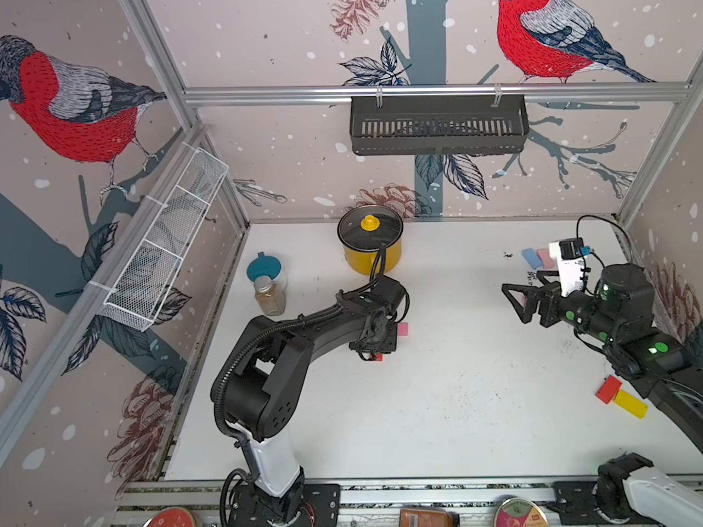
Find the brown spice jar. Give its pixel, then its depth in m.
(270, 292), 0.964 m
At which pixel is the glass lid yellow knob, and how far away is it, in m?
(364, 228), 1.035 m
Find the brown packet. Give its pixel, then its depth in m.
(426, 522), 0.693 m
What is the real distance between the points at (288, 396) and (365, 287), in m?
0.321
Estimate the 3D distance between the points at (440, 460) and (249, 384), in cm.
49.2
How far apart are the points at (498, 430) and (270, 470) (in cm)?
46.9
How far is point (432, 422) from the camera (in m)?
0.847
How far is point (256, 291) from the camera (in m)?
0.958
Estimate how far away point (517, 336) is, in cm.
97.1
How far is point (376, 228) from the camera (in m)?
1.028
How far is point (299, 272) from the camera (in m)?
1.107
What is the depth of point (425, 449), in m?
0.826
